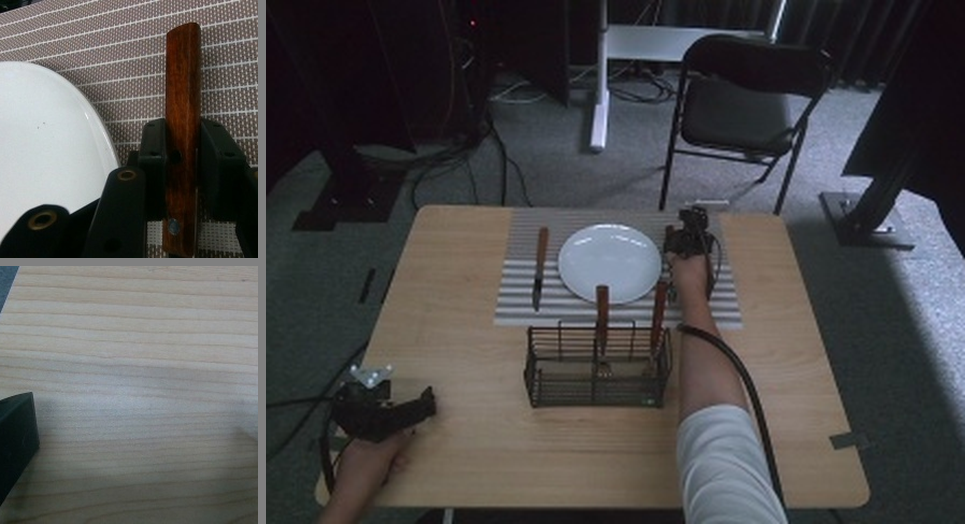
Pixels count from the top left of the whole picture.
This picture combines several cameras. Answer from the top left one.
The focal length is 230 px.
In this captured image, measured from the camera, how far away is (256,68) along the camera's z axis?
106mm

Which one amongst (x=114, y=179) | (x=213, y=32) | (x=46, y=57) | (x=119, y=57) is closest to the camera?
(x=114, y=179)

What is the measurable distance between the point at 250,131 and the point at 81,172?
0.088 meters

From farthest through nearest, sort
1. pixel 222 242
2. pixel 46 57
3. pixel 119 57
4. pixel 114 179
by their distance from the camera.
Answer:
pixel 46 57, pixel 119 57, pixel 222 242, pixel 114 179

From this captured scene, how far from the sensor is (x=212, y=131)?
0.081 m

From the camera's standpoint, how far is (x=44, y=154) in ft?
0.472

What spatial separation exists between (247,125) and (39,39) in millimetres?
156

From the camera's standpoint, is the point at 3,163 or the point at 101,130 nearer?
the point at 101,130

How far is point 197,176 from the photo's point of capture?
0.085 m

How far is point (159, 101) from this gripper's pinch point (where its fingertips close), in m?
0.026

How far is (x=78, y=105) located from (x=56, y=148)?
0.102 ft

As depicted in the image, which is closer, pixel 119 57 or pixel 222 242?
pixel 222 242

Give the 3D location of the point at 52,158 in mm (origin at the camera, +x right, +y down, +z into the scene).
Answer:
(-43, 17, 141)

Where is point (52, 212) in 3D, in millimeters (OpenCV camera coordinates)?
(-20, 22, 64)

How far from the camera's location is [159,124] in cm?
9.4

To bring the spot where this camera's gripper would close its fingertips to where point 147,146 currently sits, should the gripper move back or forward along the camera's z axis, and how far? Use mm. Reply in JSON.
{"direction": "back", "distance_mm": 31}

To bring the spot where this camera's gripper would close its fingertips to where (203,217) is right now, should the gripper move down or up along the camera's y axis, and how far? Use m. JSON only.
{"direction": "down", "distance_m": 0.032}

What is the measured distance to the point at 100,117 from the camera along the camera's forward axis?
0.385 ft

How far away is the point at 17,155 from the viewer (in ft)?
0.503

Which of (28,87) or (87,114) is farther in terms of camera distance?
(28,87)

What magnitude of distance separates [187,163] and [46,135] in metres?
0.094

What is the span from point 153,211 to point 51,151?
0.085 metres

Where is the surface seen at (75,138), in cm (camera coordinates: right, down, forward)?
(-2.9, 0.5, 13.3)

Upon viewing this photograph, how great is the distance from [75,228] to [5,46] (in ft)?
0.579

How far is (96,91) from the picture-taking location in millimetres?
144

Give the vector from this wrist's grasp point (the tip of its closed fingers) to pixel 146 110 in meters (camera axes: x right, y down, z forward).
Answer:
(-0.013, -0.017, 0.016)

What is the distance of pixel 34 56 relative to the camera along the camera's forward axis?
0.176 m
